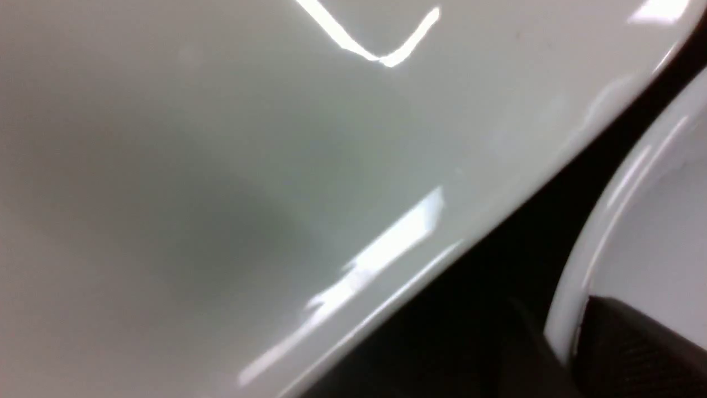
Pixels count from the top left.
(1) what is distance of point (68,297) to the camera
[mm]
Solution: The camera is 108 millimetres from point (68,297).
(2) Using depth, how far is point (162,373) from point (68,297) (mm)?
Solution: Just about 27 millimetres.
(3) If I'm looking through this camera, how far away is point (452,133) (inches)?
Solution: The depth is 4.7 inches.
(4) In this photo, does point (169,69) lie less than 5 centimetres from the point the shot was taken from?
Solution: no
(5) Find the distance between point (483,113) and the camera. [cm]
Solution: Depth: 12.1 centimetres.
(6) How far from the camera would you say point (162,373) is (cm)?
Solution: The depth is 11.6 centimetres.
